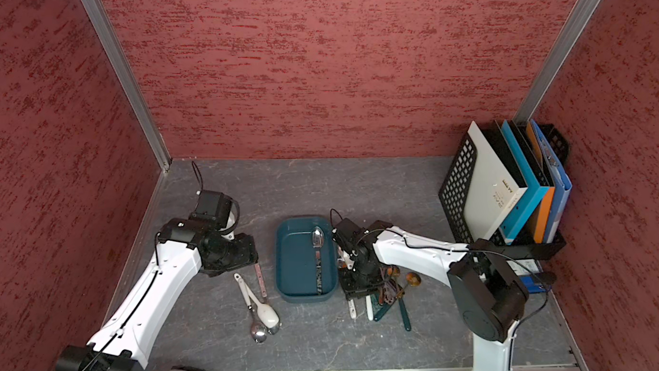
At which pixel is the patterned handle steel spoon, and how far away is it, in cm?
(317, 237), 100.5 cm
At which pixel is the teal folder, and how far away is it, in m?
(534, 194), 0.778 m
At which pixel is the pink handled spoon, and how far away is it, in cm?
(259, 331), 86.3 cm
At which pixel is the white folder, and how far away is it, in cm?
(493, 190), 82.9 cm
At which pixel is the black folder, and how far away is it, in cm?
(492, 128), 88.9 cm
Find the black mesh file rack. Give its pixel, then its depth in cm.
(561, 145), 92.7 cm
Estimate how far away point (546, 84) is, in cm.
99.6
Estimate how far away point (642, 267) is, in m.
0.714
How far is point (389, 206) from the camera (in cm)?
111.0
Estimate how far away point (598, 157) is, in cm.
82.7
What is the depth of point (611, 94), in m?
0.788
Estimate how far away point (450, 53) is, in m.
0.954
